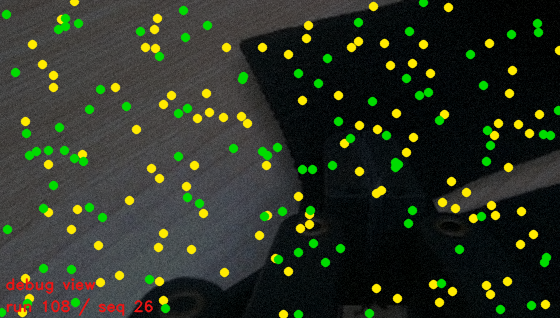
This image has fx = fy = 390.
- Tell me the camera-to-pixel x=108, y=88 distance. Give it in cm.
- 14.0 cm
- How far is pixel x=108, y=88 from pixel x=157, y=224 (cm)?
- 5.5 cm
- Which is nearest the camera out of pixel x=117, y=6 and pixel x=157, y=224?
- Pixel x=157, y=224
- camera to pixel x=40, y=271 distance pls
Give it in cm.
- 11.3 cm
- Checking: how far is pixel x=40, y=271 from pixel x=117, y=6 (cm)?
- 10.1 cm
